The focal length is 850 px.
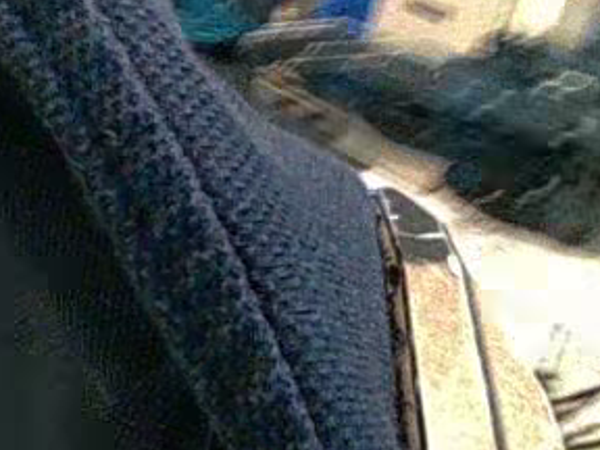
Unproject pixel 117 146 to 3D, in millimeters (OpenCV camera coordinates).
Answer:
(-13, -6, 61)

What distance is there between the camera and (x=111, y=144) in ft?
0.200

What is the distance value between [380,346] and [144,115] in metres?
0.025

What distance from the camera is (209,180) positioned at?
0.063 m

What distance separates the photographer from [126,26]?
0.061 meters

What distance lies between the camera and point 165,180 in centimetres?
6.2

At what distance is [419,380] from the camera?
74 millimetres

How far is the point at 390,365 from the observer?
2.76 inches

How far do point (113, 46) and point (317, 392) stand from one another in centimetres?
2.9

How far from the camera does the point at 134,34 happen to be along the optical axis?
0.202 feet

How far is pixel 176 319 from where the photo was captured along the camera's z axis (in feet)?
0.223

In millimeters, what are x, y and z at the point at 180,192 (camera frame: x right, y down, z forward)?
(-9, -2, 62)

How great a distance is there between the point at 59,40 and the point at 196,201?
0.049 feet

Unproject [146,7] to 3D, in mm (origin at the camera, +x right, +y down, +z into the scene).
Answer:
(-11, -16, 62)

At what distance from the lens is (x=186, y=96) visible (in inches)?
2.47
